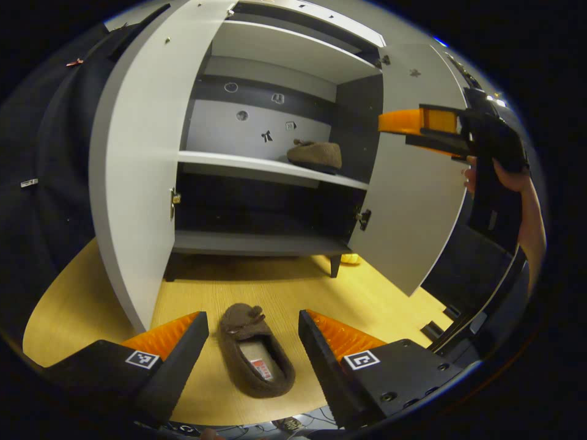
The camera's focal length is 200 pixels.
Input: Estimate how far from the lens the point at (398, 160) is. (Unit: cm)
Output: 40.0
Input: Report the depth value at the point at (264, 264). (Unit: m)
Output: 0.559
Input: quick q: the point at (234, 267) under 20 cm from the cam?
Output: No.
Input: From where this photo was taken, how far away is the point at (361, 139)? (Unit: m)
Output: 0.527
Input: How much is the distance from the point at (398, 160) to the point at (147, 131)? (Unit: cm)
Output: 47.8
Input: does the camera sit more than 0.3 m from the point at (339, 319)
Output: Yes.
